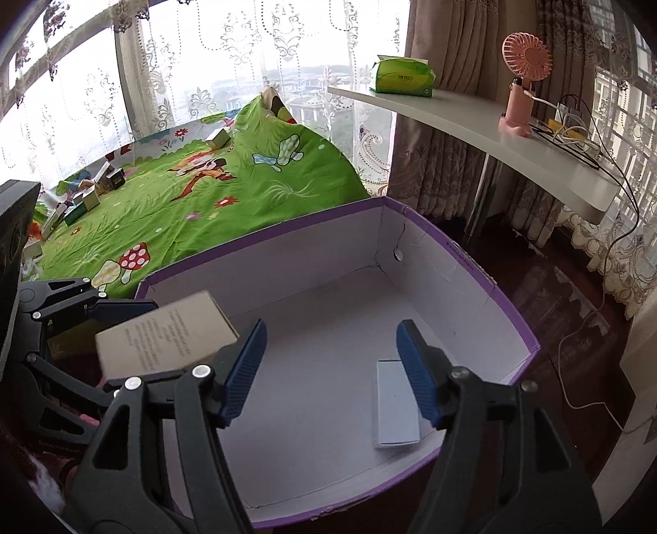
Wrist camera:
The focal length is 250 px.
<question>Distance of the point at column 375, row 52 from the lens? Round it. Use a full sentence.</question>
<answer>The point at column 375, row 52 has a depth from the camera of 63 cm.</answer>
<question>Distance of the point at column 225, row 285 from the lens? Round it. Use a full sentence.</question>
<answer>The point at column 225, row 285 has a depth from the camera of 27 cm.</answer>
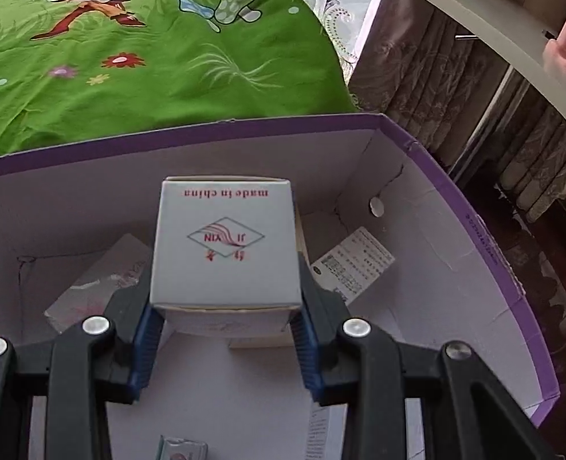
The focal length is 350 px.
<question>Distance of the point at column 193, row 221 from the lens? Round it. Use a full sentence.</question>
<answer>The point at column 193, row 221 has a depth from the camera of 10 cm.</answer>
<question>Distance of the point at column 111, row 421 from the lens? Round it. Use a full sentence.</question>
<answer>The point at column 111, row 421 has a depth from the camera of 19 cm.</answer>
